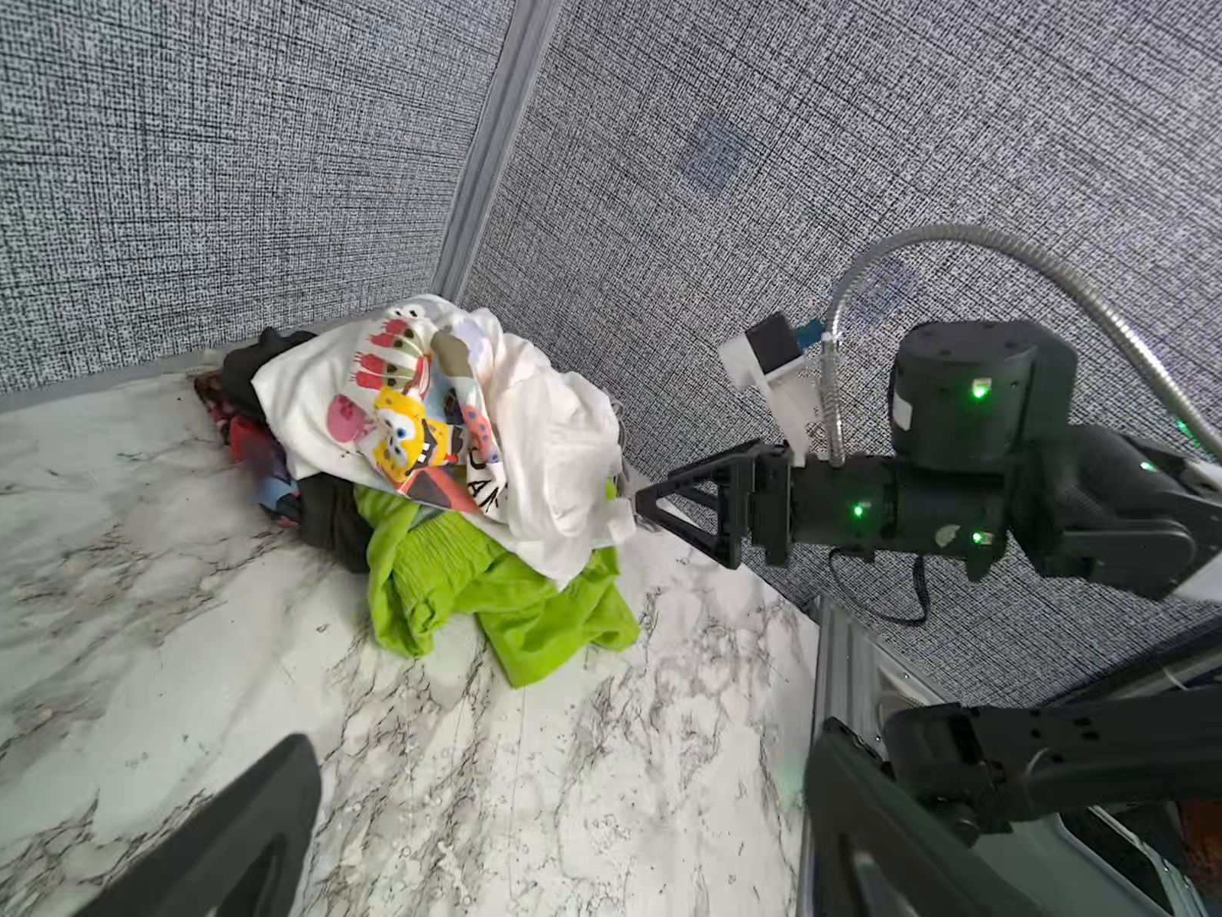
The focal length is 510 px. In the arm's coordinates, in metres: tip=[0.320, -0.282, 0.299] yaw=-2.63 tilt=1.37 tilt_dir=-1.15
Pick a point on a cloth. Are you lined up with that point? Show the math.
Cloth: pixel (552, 520)
Spot straight below the gripper: below the picture
Gap right in the picture ≈ 0.074 m
Gap up in the picture ≈ 0.232 m
Picture right, in the arm's axes = (cos(yaw), sin(yaw)) = (cos(-2.63), sin(-2.63)) = (-0.872, -0.490)
Picture up, in the arm's axes = (-sin(yaw), cos(yaw)) = (0.490, -0.872)
Move = gap right · picture right + gap up · picture up = 0.074 · (-0.872, -0.490) + 0.232 · (0.490, -0.872) = (0.049, -0.239) m
Target = tip + move = (0.320, -0.282) + (0.049, -0.239) = (0.369, -0.521) m
Length of the move = √(0.049² + (-0.239)²) = 0.244 m
Lined up (within 0.02 m)? 0.244 ≥ 0.02, so no
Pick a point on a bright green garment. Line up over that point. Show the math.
Bright green garment: pixel (445, 571)
Spot straight below the gripper: below the picture
Gap right in the picture ≈ 0.015 m
Gap up in the picture ≈ 0.219 m
Picture right, in the arm's axes = (cos(yaw), sin(yaw)) = (cos(-2.63), sin(-2.63)) = (-0.872, -0.490)
Picture up, in the arm's axes = (-sin(yaw), cos(yaw)) = (0.490, -0.872)
Move = gap right · picture right + gap up · picture up = 0.015 · (-0.872, -0.490) + 0.219 · (0.490, -0.872) = (0.094, -0.198) m
Target = tip + move = (0.320, -0.282) + (0.094, -0.198) = (0.414, -0.480) m
Length of the move = √(0.094² + (-0.198)²) = 0.219 m
Lined up to begin with (within 0.02 m)? 0.219 ≥ 0.02, so no
